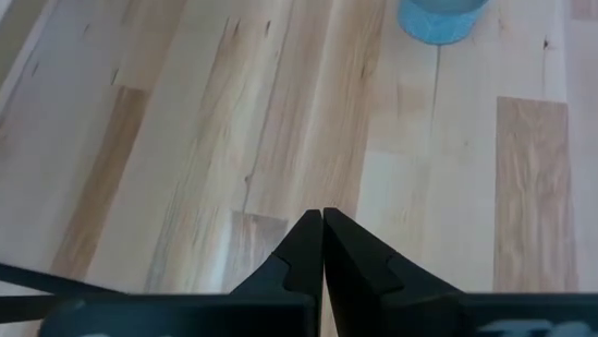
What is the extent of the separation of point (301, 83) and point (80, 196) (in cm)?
18.9

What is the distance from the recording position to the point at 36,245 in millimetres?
251

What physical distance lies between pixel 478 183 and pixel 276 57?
0.18 m

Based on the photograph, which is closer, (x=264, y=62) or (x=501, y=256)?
(x=501, y=256)

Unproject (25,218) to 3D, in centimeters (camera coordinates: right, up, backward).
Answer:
(-20.7, -3.8, -25.8)

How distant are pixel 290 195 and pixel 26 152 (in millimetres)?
219

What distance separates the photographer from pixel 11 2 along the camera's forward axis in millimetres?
128

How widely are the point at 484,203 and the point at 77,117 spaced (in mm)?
314

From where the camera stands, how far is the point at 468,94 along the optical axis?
0.26 meters

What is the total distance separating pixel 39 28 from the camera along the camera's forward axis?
31.6cm

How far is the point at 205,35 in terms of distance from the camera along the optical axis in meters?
0.30

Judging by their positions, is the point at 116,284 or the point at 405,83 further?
the point at 405,83

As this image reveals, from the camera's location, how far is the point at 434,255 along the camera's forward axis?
0.23 m

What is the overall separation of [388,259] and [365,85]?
21.6 cm

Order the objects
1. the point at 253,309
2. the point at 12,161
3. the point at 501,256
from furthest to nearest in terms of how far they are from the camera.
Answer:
the point at 12,161 > the point at 501,256 > the point at 253,309

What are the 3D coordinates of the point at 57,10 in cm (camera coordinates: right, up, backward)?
(-22.9, 15.0, -32.1)

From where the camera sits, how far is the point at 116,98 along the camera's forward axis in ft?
0.93

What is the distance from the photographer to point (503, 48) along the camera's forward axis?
0.883 feet

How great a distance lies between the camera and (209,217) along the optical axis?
0.25 m

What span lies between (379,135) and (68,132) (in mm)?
247

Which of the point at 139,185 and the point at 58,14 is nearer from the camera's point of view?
the point at 139,185

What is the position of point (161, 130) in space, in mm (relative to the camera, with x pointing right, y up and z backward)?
(-107, 30, -272)

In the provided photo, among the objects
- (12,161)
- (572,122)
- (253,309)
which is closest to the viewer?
(253,309)
